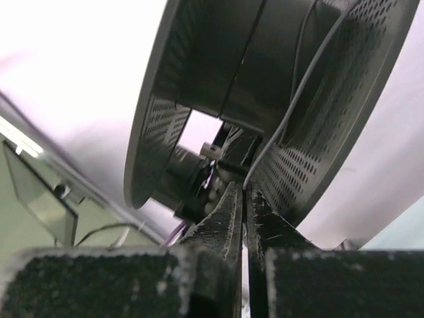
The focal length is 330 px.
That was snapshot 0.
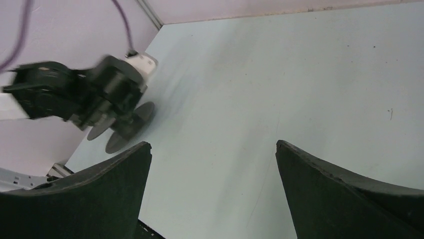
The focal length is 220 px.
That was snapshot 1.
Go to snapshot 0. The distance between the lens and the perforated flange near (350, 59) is 118 mm.
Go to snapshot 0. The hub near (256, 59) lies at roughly 157 mm from the camera.
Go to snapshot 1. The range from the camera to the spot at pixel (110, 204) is 91 mm.
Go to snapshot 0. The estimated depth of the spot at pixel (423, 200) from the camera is 582 mm.
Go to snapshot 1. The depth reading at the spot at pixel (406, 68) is 426 mm.
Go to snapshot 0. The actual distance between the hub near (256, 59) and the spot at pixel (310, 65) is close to 27 mm.
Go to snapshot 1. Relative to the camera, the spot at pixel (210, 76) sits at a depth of 660 mm.
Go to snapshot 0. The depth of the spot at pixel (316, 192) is 111 mm.
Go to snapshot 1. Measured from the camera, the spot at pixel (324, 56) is 523 mm away.
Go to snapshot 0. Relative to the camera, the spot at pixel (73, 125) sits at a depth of 785 mm.
